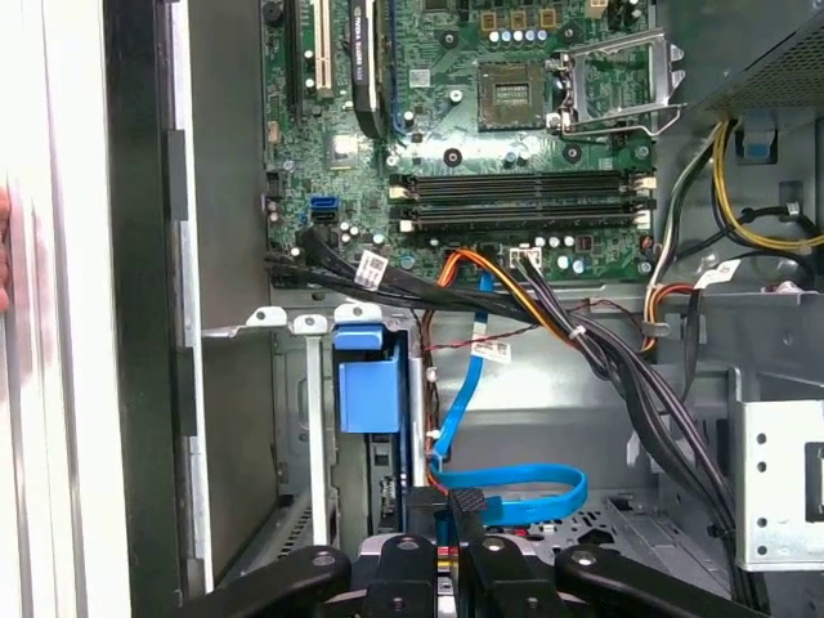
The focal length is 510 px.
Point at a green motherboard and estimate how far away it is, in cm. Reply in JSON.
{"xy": [421, 155], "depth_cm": 32.6}
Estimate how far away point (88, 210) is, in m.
0.35
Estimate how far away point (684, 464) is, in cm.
21.7
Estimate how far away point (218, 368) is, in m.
0.25
